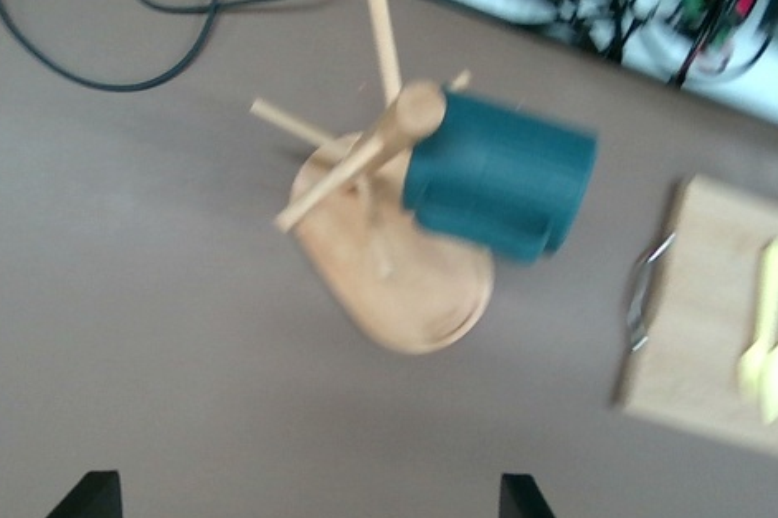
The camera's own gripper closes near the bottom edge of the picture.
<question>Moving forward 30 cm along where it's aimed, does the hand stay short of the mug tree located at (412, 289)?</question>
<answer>Yes</answer>
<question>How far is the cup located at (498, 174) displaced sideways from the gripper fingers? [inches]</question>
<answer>Right 3.6 in</answer>
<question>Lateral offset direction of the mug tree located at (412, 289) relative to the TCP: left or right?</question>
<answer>Right</answer>
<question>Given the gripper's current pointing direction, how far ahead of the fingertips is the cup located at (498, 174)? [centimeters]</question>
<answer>About 19.9 cm</answer>
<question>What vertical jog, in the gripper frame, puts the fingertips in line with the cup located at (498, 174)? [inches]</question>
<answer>Up 3.9 in</answer>
